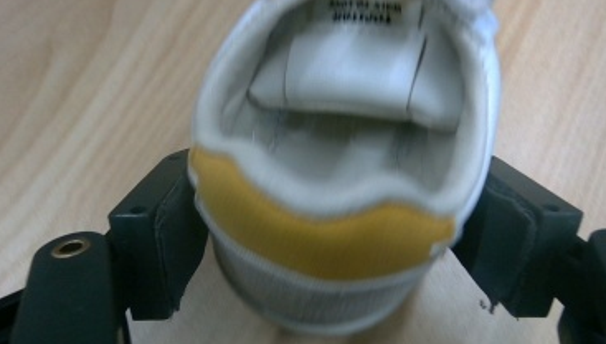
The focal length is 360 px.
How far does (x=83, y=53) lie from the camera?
153 millimetres

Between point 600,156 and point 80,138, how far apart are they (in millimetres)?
196

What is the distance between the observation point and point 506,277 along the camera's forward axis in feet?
0.256

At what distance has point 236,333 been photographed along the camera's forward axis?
0.113 meters

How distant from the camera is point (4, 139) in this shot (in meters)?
0.139

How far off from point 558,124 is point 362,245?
0.108m

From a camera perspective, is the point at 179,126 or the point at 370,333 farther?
the point at 179,126

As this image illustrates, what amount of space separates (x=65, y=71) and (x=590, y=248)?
18.3cm

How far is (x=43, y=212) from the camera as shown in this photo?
0.422 feet

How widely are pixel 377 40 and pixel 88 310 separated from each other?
0.261ft

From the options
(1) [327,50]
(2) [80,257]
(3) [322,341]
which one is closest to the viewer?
(2) [80,257]

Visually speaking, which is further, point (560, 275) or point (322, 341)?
point (322, 341)

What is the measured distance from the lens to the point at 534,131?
134mm

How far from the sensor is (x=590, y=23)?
0.151m

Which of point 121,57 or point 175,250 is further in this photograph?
point 121,57

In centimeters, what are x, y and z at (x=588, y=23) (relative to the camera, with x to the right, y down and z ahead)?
(12.1, -6.2, 15.1)

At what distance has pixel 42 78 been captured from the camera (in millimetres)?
149

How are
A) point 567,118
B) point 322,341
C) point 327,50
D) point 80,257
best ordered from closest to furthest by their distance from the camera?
1. point 80,257
2. point 327,50
3. point 322,341
4. point 567,118

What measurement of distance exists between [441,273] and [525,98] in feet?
0.255

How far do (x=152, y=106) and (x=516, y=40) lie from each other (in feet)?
0.496

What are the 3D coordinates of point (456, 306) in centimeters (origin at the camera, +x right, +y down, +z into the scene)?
(4.9, 4.3, 11.3)

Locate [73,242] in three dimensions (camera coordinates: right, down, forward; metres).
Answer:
(-0.044, 0.014, 0.068)

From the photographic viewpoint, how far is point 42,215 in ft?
0.420
